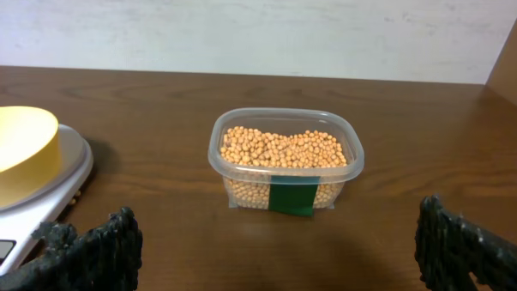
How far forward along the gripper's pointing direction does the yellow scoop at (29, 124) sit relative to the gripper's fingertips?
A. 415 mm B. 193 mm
B.
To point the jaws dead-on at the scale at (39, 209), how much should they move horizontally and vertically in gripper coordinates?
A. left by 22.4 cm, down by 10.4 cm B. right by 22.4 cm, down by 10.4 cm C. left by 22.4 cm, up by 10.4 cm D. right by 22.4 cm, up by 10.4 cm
A.
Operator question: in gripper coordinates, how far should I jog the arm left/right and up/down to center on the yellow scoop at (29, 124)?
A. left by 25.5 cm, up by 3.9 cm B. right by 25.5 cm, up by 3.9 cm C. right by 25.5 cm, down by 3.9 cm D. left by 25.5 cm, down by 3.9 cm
D.
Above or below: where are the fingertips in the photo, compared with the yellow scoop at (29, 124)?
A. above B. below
B.
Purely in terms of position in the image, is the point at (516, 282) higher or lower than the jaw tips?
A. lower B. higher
A.
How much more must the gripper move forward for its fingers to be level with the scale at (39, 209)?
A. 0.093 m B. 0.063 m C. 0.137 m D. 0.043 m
C.
